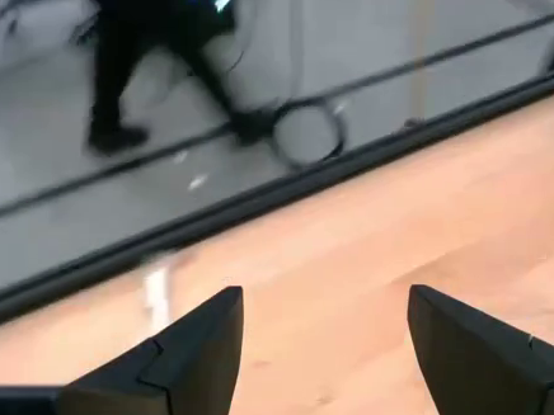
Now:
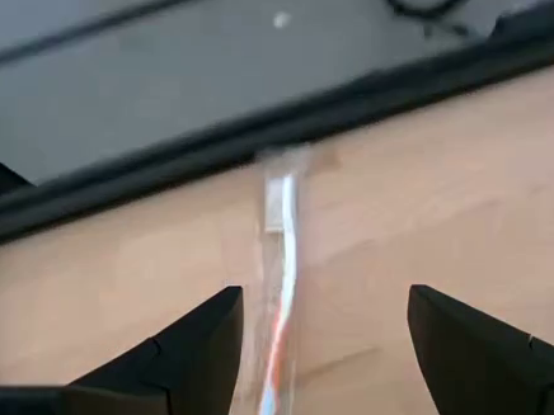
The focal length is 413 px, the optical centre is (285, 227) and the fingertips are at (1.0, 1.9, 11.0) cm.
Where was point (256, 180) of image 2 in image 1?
[135, 280]
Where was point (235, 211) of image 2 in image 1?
[122, 301]
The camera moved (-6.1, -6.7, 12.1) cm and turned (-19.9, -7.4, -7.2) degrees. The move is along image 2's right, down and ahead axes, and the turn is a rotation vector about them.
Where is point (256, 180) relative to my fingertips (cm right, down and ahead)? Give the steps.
Same point in image 1: (135, 280)
Lens distortion: small
With the camera's turn undone = (135, 280) rotated by (19.9, 7.4, 7.2) degrees = (194, 120)
Disparity in x = 194 - 256 = -62 px
Pixels from centre = 194 - 285 = -91 px
Depth = (focal length * move right - pixels from centre * move ahead) / disparity = (413 * (-6.1) - (-91) * 12.1) / (-62) = (-2519.3 - (-1101.1)) / (-62) = -1418.2 / (-62) = 22.9 cm
Right of the camera = (x - centre x) * depth / focal length = (256 - 285) * 22.9 / 413 = -1.6 cm
Down from the camera = (y - centre y) * depth / focal length = (180 - 227) * 22.9 / 413 = -2.6 cm
Offset = (right, down, depth) - fingertips = (-1.6, -2.6, 22.9) - (1.0, 1.9, 11.0) = (-2.6, -4.5, 11.9) cm
If I closed now, would that point be between the fingertips? no
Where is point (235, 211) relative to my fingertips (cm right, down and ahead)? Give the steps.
Same point in image 1: (122, 301)
Lens distortion: small
With the camera's turn undone = (122, 301) rotated by (19.9, 7.4, 7.2) degrees = (182, 139)
Disparity in y = 139 - 211 = -72 px
Pixels from centre = 139 - 227 = -88 px
Depth = (focal length * move down - pixels from centre * move ahead) / disparity = (413 * (-6.7) - (-88) * 12.1) / (-72) = (-2767.1 - (-1064.8)) / (-72) = -1702.3 / (-72) = 23.6 cm
Right of the camera = (x - centre x) * depth / focal length = (235 - 285) * 23.6 / 413 = -2.9 cm
Down from the camera = (y - centre y) * depth / focal length = (211 - 227) * 23.6 / 413 = -0.9 cm
Offset = (right, down, depth) - fingertips = (-2.9, -0.9, 23.6) - (1.0, 1.9, 11.0) = (-3.9, -2.8, 12.6) cm
If I closed now, would that point be between the fingertips? no
